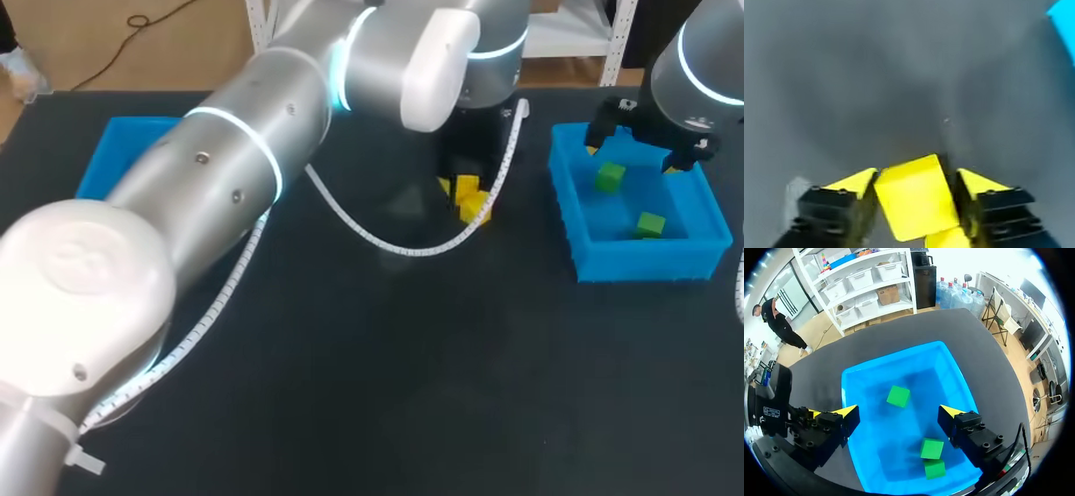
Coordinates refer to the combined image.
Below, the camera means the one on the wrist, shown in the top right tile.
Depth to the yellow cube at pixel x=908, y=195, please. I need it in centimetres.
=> roughly 9.1 cm
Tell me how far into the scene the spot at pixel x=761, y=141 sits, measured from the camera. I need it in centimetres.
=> roughly 12.4 cm
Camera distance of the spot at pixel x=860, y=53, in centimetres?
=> roughly 12.0 cm
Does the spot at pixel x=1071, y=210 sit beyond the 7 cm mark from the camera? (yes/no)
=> yes
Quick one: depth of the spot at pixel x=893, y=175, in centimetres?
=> roughly 10.1 cm
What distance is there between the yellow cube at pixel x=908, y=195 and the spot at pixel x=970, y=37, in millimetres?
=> roughly 92 mm
